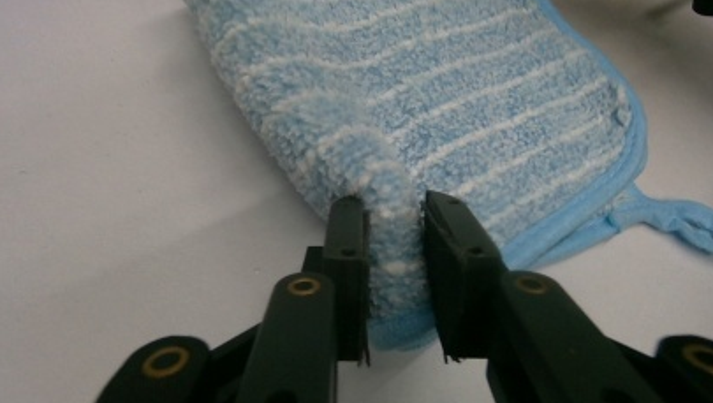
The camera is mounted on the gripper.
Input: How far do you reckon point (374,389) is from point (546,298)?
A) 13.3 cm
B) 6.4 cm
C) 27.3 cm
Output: B
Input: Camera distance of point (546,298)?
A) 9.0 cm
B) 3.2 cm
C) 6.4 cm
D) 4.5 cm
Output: C
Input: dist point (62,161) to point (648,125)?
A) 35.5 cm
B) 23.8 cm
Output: B
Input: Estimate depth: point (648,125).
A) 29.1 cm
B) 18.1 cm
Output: B
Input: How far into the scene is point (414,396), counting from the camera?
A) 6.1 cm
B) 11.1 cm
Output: B
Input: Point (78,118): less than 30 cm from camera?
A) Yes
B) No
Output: A
